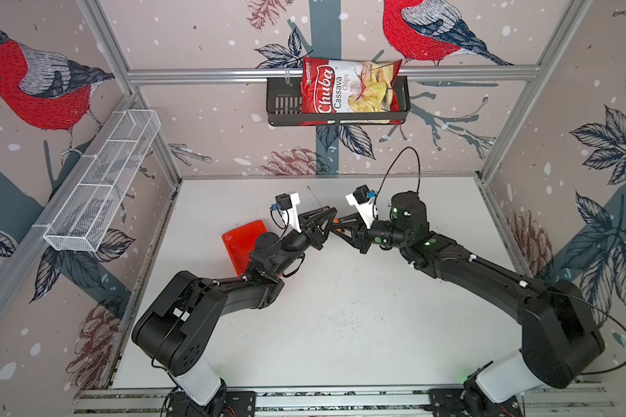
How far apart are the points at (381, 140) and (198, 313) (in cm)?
90.1
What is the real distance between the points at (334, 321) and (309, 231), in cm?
31.2
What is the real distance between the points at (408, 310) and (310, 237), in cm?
39.3
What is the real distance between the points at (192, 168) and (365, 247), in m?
0.81
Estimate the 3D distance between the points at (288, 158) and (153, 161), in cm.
48.0
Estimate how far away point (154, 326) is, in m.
0.48
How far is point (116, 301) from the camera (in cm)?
91.5
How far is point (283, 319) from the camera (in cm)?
88.7
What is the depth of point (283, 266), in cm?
73.1
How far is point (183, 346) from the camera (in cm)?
45.4
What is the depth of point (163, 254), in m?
1.04
